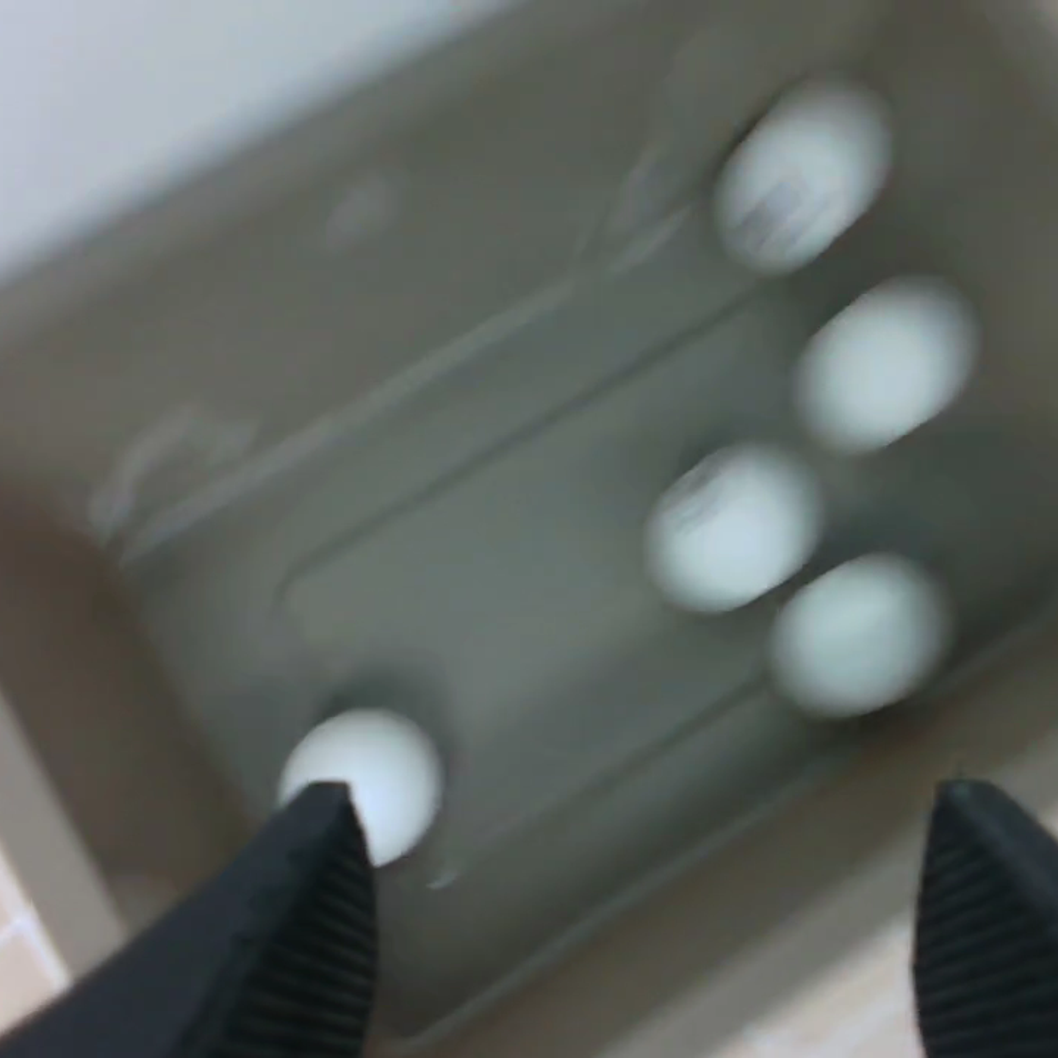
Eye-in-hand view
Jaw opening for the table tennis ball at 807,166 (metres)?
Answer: 0.04
